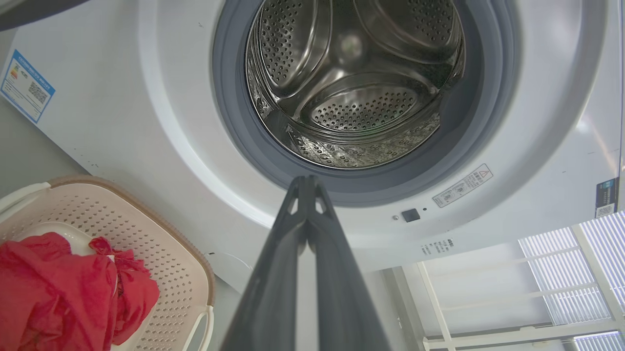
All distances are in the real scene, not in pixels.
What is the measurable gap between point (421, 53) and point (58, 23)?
64.8cm

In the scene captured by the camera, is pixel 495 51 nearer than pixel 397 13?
Yes

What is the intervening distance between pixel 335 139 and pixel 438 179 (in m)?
0.431

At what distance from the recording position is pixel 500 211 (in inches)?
12.60

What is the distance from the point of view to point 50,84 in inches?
12.63

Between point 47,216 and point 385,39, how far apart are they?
72.7 centimetres

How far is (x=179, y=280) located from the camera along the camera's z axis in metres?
0.430

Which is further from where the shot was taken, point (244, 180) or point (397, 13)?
point (397, 13)

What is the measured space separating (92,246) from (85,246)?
0.019m

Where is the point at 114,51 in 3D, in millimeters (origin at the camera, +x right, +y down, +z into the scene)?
(-233, -142, 279)

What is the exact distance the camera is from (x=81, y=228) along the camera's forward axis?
1.285 ft

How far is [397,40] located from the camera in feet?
1.843

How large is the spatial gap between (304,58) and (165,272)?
0.577 meters

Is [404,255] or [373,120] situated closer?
[404,255]

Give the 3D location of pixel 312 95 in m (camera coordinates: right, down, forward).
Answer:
(0.007, -0.214, 0.689)

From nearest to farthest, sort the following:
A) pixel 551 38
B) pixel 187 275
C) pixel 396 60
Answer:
pixel 551 38
pixel 187 275
pixel 396 60

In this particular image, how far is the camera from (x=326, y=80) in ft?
2.159

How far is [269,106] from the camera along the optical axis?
677mm

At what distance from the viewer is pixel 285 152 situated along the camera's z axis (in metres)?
0.431

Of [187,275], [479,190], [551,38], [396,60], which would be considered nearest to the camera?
[551,38]

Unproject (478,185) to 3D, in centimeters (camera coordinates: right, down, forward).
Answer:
(23.0, 2.1, 32.6)

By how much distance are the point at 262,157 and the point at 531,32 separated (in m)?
0.336

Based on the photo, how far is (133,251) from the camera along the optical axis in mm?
421
